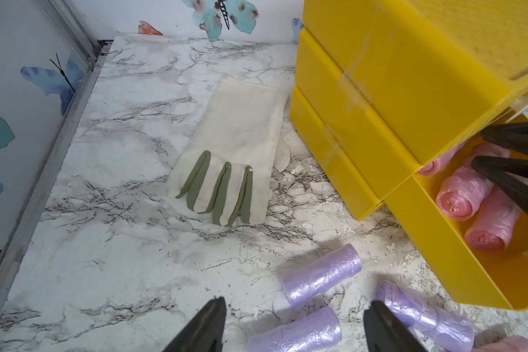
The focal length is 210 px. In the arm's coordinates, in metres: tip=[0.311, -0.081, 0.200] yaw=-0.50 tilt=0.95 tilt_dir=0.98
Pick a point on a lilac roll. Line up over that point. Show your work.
Lilac roll: at (294, 339)
Going straight down, the gripper lands at: (273, 306)
Gap right in the image ~ 0.023 m
Gap up in the image ~ -0.029 m
Image right, in the arm's axes = (cos(yaw), sin(yaw)) = (cos(-0.50), sin(-0.50)) = (0.878, -0.479)
Image up, in the arm's axes = (-sin(yaw), cos(yaw)) = (0.479, 0.878)
Move = gap right * image right + gap up * image up = 0.023 * (0.878, -0.479) + (-0.029) * (0.479, 0.878) = (0.006, -0.036) m
New position = tip + move = (0.311, -0.081) + (0.006, -0.036) = (0.317, -0.117) m
Length of the move = sqrt(0.006**2 + (-0.036)**2) = 0.036 m
Lined up to begin with (within 0.02 m)? 0.036 >= 0.02, so no
